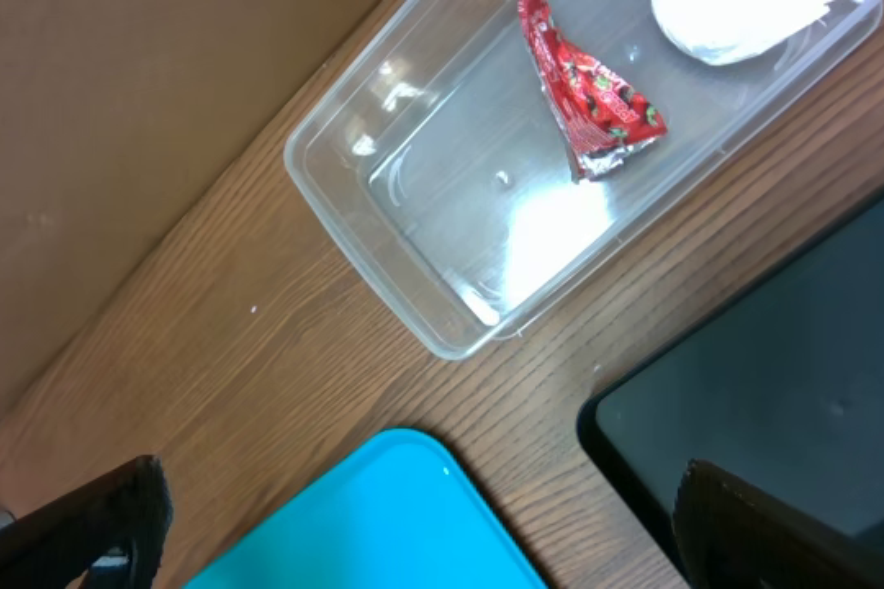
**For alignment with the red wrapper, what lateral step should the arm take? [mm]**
To be in line with the red wrapper, the fingertips should slide 128 mm right.

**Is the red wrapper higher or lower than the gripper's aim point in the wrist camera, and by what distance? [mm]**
For the arm to point straight at the red wrapper, its up/down shift in the gripper's own frame is 28 mm up.

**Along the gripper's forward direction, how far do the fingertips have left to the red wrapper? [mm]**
The forward offset of the red wrapper from the gripper's fingertips along the tool axis is 304 mm.

